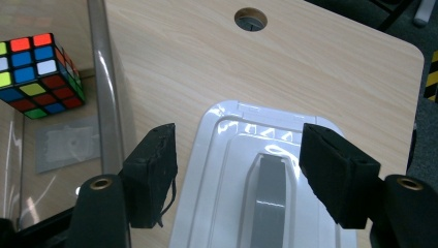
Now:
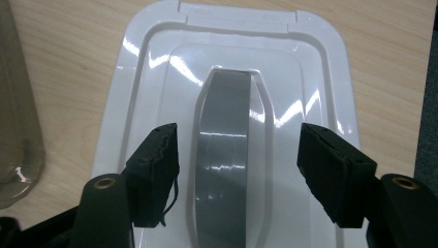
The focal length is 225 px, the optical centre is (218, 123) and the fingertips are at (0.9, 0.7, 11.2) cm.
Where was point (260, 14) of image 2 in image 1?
[292, 117]
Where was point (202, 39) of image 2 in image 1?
[252, 130]
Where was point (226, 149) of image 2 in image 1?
[272, 216]
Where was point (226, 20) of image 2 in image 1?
[269, 118]
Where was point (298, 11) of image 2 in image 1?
[317, 117]
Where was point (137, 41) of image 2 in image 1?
[210, 127]
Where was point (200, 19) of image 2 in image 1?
[251, 115]
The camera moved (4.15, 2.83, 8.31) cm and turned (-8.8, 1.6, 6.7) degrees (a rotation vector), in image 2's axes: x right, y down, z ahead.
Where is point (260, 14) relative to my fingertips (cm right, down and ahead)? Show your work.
Match in image 1: (292, 117)
Lens distortion: small
Without the rotation = (292, 117) rotated by (8.8, -1.6, -6.7) degrees = (283, 74)
Disparity in y = 74 - 14 = 60 px
Pixels from centre = 74 - 123 = -49 px
Depth = (focal length · move down - pixels from centre · move ahead) / disparity = (225 · 2.83 - (-49) · 8.31) / 60 = (636.75 - (-407.19)) / 60 = 1043.94 / 60 = 17.4 cm
Right of the camera = (x - centre x) · depth / focal length = (260 - 218) · 17.4 / 225 = 3.2 cm
Down from the camera = (y - centre y) · depth / focal length = (14 - 123) · 17.4 / 225 = -8.4 cm
From the fingertips = (right, down, depth) - fingertips = (3.2, -8.4, 17.4) - (0.9, 0.7, 11.2) = (2.3, -9.1, 6.2) cm
Would closing now pinch that exact spot? no
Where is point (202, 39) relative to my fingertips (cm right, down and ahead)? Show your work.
Match in image 1: (252, 130)
Lens distortion: small
Without the rotation = (252, 130) rotated by (8.8, -1.6, -6.7) degrees = (244, 92)
Disparity in y = 92 - 39 = 53 px
Pixels from centre = 92 - 123 = -31 px
Depth = (focal length · move down - pixels from centre · move ahead) / disparity = (225 · 2.83 - (-31) · 8.31) / 53 = (636.75 - (-257.61)) / 53 = 894.36 / 53 = 16.9 cm
Right of the camera = (x - centre x) · depth / focal length = (202 - 218) · 16.9 / 225 = -1.2 cm
Down from the camera = (y - centre y) · depth / focal length = (39 - 123) · 16.9 / 225 = -6.3 cm
From the fingertips = (right, down, depth) - fingertips = (-1.2, -6.3, 16.9) - (0.9, 0.7, 11.2) = (-2.1, -7.0, 5.7) cm
Would closing now pinch that exact spot? no
